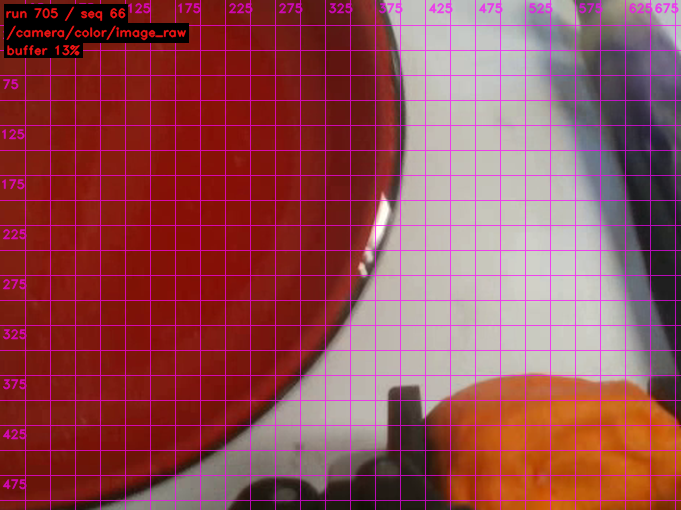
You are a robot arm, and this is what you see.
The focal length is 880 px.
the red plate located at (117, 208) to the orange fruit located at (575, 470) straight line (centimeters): 20.0
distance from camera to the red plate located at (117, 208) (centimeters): 30.0
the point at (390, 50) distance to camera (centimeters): 27.7
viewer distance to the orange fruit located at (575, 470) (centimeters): 14.2
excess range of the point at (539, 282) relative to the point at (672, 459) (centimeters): 16.1
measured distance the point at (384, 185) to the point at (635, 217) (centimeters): 9.7
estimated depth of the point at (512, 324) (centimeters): 30.0
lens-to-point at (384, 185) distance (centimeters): 27.0
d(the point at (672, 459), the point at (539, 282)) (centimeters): 16.3
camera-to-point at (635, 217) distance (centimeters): 30.6
